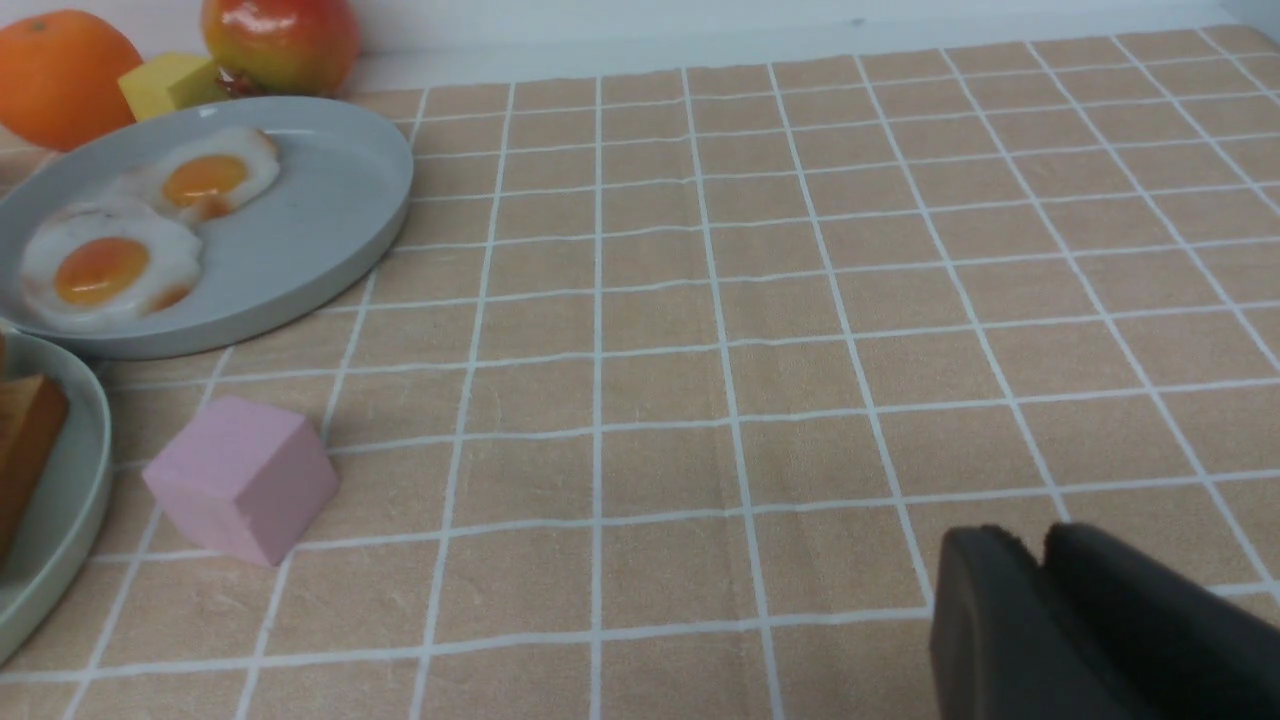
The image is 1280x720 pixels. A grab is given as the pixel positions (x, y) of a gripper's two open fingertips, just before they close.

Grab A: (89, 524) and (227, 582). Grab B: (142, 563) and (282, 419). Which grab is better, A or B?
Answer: B

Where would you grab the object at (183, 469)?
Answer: [[138, 602], [340, 407]]

